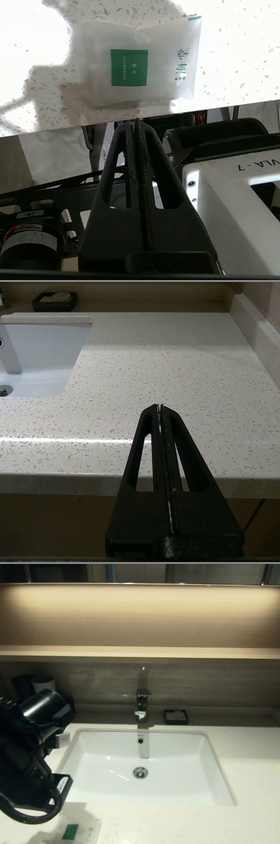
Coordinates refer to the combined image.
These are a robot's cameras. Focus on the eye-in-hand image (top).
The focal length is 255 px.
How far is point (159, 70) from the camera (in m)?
0.20
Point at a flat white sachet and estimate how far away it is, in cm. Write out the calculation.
Pixel: (138, 63)
Endpoints: (84, 64), (197, 58)
Size in pixels = √((197 - 84)² + (64 - 58)²) = 113 px
Real size ≈ 9.0 cm
Depth = focal length · real size / size in pixels = 255 · 9.0 / 113 = 20.3 cm
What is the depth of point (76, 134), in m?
1.21
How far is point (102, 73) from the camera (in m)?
0.20
